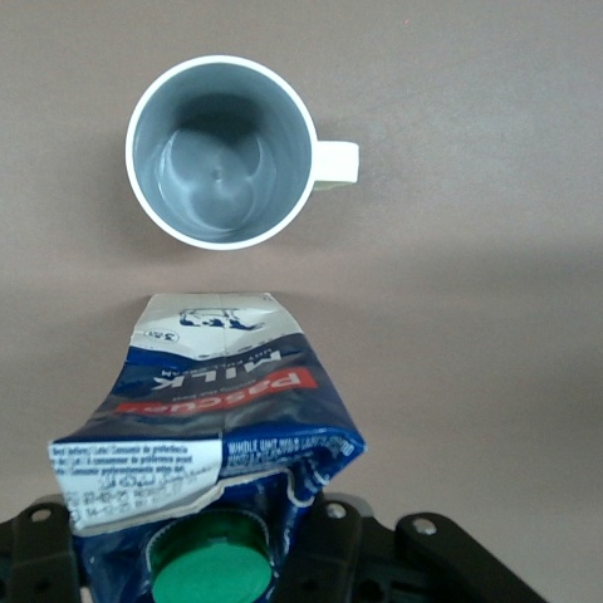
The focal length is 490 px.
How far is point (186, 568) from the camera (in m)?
0.108
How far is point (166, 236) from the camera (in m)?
0.301
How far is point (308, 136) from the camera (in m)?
0.208
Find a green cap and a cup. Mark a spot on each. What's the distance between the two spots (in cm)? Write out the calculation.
Green cap: at (209, 558), depth ≈ 10.8 cm
Cup: at (229, 160), depth ≈ 29.9 cm
Gap in the image plane ≈ 14.6 cm
Depth gap = 29.9 − 10.8 = 19.1 cm
Distance = √(gap in the image plane² + depth gap²) = √(14.6² + 19.1²) = 24.0 cm
